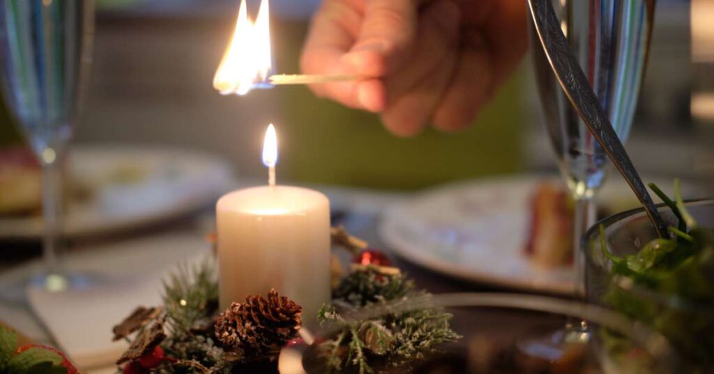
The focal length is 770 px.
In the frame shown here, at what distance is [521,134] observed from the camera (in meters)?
2.21

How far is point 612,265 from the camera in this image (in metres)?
0.32

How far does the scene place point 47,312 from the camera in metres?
0.59

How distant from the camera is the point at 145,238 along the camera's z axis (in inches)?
34.9

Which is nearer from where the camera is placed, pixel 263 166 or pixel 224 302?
pixel 224 302

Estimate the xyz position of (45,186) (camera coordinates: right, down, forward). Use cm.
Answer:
(-31, 0, 77)

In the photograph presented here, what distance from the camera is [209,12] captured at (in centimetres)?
286

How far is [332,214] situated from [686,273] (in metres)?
0.61

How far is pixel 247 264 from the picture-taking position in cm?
40

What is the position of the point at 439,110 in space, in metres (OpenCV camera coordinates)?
(0.06, -0.06, 0.59)

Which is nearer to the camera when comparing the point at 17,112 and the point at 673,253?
the point at 673,253

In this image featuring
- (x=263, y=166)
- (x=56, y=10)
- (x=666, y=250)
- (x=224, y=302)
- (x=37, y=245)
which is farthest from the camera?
(x=263, y=166)

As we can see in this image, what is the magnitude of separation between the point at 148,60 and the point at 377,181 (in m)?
1.27

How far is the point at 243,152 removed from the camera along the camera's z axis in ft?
10.1

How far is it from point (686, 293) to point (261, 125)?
9.05ft

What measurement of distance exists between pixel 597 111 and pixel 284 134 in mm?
2140

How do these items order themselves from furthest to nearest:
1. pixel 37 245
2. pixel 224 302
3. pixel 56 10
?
pixel 37 245
pixel 56 10
pixel 224 302

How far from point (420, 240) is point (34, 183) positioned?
528mm

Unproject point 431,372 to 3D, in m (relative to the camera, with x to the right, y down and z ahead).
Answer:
(0.03, 0.08, 0.32)

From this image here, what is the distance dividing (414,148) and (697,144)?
80 centimetres

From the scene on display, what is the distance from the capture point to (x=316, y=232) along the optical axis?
0.40m

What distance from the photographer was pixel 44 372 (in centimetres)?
35

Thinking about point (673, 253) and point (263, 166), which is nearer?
point (673, 253)
